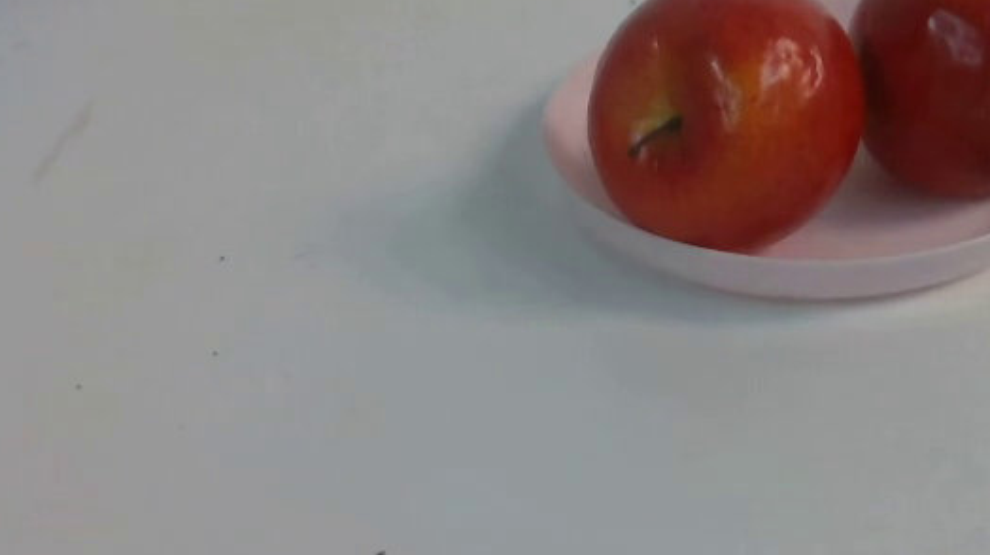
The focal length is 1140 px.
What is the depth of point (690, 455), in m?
0.30
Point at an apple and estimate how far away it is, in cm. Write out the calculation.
Location: (728, 99)
Edges: (595, 76), (859, 141)
Size in the image = sqrt((859 - 595)**2 + (141 - 76)**2) = 272 px
True size ~ 7.7 cm
Depth = focal length * true size / size in the image = 1140 * 7.7 / 272 = 32.3 cm
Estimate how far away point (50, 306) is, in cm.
38.1
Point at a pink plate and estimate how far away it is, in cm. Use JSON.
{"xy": [883, 240], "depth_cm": 35.7}
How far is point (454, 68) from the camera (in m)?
0.48
